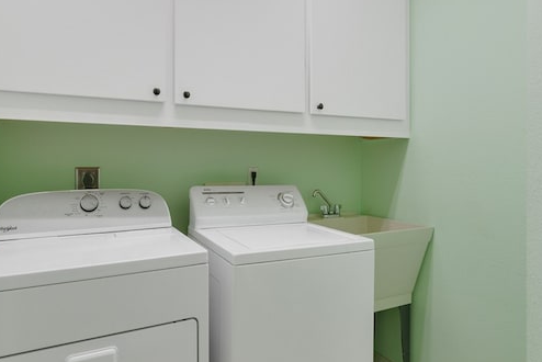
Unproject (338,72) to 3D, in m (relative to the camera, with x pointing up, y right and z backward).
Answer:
(0.54, 0.33, -1.70)

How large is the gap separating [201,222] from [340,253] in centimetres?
65

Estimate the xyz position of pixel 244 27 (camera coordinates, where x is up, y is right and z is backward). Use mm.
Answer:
(675, -121, -1458)

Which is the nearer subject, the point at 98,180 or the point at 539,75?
the point at 539,75

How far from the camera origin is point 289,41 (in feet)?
5.13

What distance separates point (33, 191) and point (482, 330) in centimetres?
216

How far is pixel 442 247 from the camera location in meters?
1.83

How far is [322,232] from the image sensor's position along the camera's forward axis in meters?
1.55

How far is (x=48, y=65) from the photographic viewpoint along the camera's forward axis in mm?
1120

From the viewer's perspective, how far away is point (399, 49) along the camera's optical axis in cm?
189

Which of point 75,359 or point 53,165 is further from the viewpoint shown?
point 53,165

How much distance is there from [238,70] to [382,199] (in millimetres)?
1270

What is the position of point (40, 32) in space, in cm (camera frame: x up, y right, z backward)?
(52, -80, -110)

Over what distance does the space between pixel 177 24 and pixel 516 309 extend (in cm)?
186

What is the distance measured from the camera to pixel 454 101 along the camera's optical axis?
5.71 ft

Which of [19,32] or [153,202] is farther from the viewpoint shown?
[153,202]

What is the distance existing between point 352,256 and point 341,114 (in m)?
0.74

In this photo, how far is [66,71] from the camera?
115 centimetres

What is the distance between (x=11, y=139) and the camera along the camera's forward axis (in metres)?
1.43

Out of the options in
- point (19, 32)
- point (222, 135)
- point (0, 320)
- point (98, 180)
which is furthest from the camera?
point (222, 135)

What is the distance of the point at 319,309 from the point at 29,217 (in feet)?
3.78

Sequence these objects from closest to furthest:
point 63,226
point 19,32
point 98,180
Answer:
point 19,32 < point 63,226 < point 98,180

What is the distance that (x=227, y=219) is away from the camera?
1.63 meters
